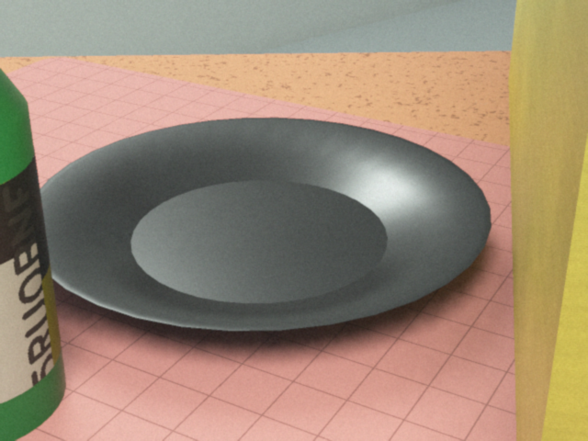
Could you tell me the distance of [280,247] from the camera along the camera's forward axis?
14.90 inches

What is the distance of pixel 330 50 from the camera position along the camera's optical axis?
11.830ft

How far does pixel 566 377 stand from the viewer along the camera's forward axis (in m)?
0.21

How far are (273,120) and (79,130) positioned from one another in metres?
0.11

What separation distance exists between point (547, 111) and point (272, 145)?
0.19 m

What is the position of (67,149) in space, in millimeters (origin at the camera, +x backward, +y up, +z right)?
(-475, 35, -112)

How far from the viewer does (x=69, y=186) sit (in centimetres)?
39.9

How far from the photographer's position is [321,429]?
0.29 metres

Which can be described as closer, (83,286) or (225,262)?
(83,286)

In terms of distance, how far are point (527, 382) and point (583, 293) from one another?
0.237 feet

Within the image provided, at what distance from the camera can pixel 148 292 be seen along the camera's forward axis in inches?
13.28

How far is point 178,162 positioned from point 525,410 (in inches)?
8.66

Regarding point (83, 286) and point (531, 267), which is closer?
point (531, 267)

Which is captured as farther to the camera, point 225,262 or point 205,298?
point 225,262

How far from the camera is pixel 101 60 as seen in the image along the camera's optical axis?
599 millimetres

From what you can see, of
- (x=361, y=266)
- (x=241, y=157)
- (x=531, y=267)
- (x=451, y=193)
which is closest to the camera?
(x=531, y=267)

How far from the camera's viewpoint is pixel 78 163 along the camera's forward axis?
41.4 centimetres

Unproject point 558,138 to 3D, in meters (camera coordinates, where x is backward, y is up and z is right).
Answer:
(-0.238, 0.020, 0.065)

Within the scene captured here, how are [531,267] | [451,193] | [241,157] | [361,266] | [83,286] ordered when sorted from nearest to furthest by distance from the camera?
[531,267] < [83,286] < [361,266] < [451,193] < [241,157]

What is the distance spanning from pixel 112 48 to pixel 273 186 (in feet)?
9.41

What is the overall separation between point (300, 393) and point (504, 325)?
0.266ft

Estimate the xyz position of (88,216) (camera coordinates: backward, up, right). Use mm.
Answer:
(-386, 2, -82)

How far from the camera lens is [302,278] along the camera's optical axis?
0.36 meters
